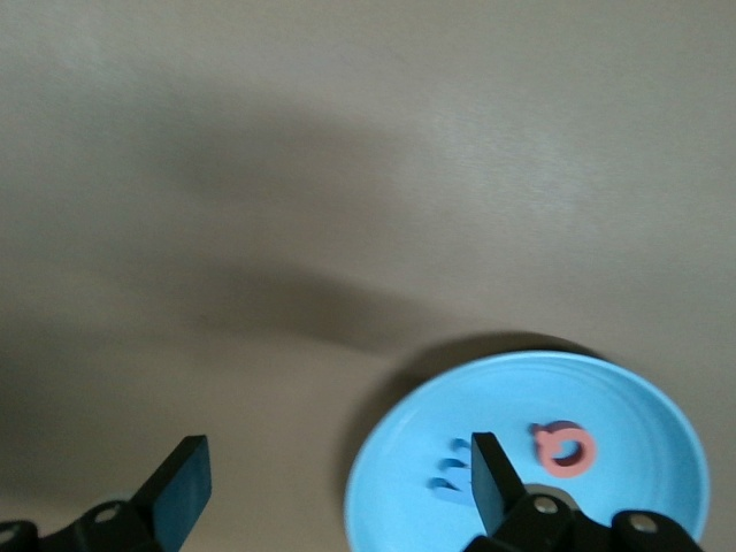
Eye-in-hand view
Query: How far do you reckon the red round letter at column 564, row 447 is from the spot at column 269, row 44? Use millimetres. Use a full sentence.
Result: The estimated distance from the spot at column 269, row 44 to the red round letter at column 564, row 447 is 267 millimetres.
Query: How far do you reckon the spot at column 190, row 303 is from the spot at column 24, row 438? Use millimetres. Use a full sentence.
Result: The estimated distance from the spot at column 24, row 438 to the spot at column 190, row 303 is 139 millimetres.
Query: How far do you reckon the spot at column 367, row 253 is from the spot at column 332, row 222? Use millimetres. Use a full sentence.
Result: The estimated distance from the spot at column 332, row 222 to the spot at column 367, row 253 is 24 millimetres.
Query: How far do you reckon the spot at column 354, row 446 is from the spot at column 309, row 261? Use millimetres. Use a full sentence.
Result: The estimated distance from the spot at column 309, row 261 to the spot at column 354, row 446 is 114 millimetres.
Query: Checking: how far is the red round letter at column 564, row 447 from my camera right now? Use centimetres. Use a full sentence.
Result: The red round letter at column 564, row 447 lies at roughly 25.6 centimetres from the camera.
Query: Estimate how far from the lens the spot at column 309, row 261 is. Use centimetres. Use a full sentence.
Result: The z-distance from the camera to the spot at column 309, row 261 is 23.5 centimetres.
